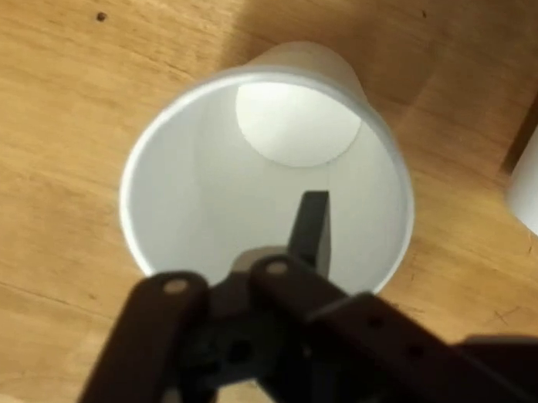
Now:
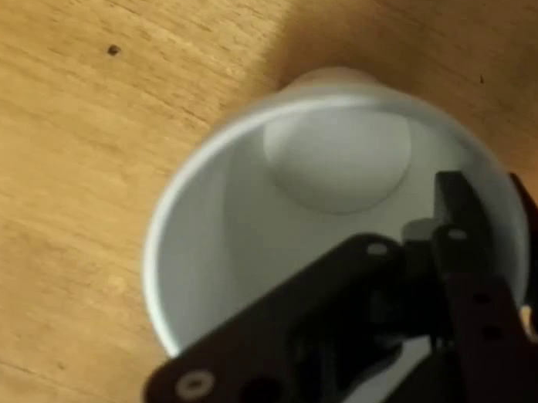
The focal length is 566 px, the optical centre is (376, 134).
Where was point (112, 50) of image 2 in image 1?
[100, 17]
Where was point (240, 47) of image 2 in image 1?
[208, 4]
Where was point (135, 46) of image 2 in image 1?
[119, 12]
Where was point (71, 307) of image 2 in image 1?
[94, 245]
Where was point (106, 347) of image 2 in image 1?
[128, 278]
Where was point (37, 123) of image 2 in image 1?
[46, 86]
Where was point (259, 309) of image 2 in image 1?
on the gripper
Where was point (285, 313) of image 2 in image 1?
on the gripper
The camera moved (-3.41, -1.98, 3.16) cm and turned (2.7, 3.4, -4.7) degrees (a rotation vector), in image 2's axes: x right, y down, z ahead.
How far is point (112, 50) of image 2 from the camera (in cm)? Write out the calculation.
In image 1: (100, 17)
Lens distortion: small
Without the rotation = (100, 17) rotated by (-2.7, -3.4, 4.7) degrees = (70, 17)
Parallax in x = 70 − 112 = -42 px
Pixels from centre = 70 − 376 = -306 px
Depth = (focal length × move right − pixels from centre × move ahead) ÷ parallax = (566 × (-3.41) − (-306) × 3.16) ÷ (-42) = (-1930.06 − (-966.96)) ÷ (-42) = -963.1 ÷ (-42) = 22.9 cm
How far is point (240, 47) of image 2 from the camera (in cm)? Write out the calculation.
In image 1: (208, 4)
Lens distortion: small
Without the rotation = (208, 4) rotated by (-2.7, -3.4, 4.7) degrees = (183, 15)
Parallax in x = 183 − 240 = -57 px
Pixels from centre = 183 − 376 = -193 px
Depth = (focal length × move right − pixels from centre × move ahead) ÷ parallax = (566 × (-3.41) − (-193) × 3.16) ÷ (-57) = (-1930.06 − (-609.88)) ÷ (-57) = -1320.18 ÷ (-57) = 23.2 cm
